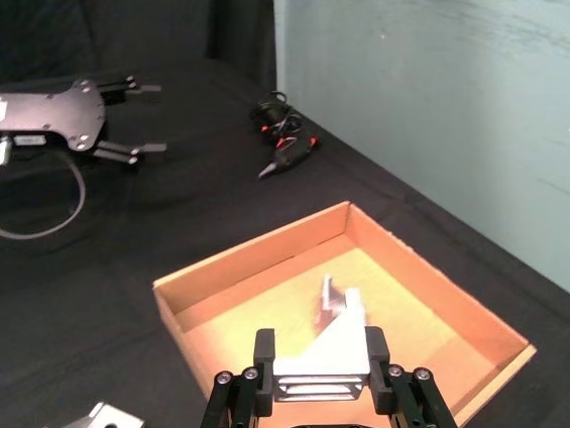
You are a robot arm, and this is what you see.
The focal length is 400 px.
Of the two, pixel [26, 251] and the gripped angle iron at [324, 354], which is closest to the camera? gripped angle iron at [324, 354]
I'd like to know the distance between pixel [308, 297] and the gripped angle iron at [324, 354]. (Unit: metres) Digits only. 0.20
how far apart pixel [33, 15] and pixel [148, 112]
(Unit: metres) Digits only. 0.34
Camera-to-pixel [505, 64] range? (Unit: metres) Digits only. 0.60
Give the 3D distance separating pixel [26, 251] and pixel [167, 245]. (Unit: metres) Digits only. 0.13
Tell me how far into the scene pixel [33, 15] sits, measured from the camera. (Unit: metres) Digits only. 0.71
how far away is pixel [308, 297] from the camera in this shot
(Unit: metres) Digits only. 0.35
